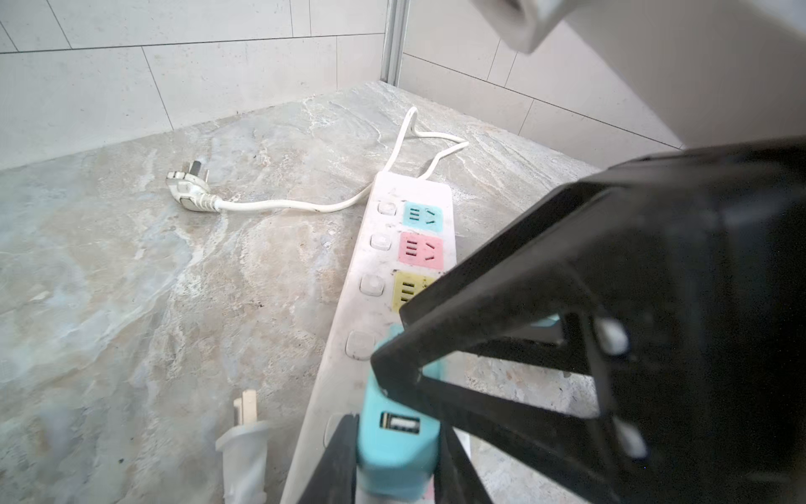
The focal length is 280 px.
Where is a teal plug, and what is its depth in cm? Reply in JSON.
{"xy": [399, 434], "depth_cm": 8.4}
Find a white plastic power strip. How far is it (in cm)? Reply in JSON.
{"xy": [365, 317], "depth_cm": 16.7}
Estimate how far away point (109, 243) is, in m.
0.211
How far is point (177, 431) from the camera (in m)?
0.139
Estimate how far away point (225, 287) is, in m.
0.200
